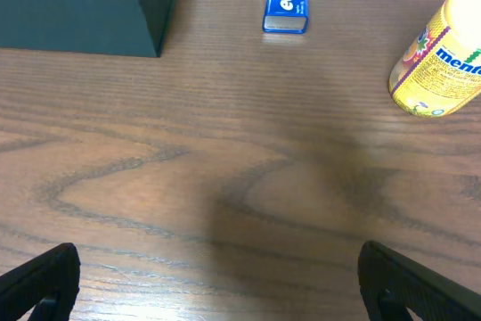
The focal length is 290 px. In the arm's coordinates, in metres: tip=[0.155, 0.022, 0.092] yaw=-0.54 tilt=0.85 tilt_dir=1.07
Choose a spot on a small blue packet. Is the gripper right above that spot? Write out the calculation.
Small blue packet: pixel (285, 18)
Spot straight below the gripper: (223, 277)
Error right in the image: about 0.055 m
Error up in the image: about 0.207 m
Image right, in the arm's axes = (cos(yaw), sin(yaw)) = (cos(-0.54), sin(-0.54)) = (0.858, -0.514)
Image up, in the arm's axes = (-sin(yaw), cos(yaw)) = (0.514, 0.858)
Move = error right * image right + error up * image up = 0.055 * (0.858, -0.514) + 0.207 * (0.514, 0.858) = (0.154, 0.149) m
Goal = tip + move = (0.155, 0.022) + (0.154, 0.149) = (0.309, 0.171) m
Distance to move = sqrt(0.154^2 + 0.149^2) = 0.214 m
Lined up (within 0.02 m)? 0.214 >= 0.02, so no
